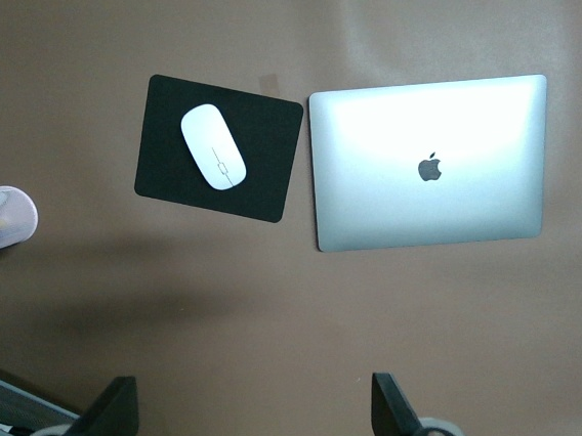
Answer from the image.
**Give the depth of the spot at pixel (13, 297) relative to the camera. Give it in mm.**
Somewhere near 567 mm.

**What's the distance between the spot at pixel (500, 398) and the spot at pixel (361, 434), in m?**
The distance is about 0.214 m.

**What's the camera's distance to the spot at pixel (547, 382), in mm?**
577 mm from the camera.

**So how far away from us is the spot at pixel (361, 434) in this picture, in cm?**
Approximately 59.3 cm.

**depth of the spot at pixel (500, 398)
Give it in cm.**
The camera is 58.2 cm from the spot at pixel (500, 398).

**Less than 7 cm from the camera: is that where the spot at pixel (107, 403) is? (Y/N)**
N

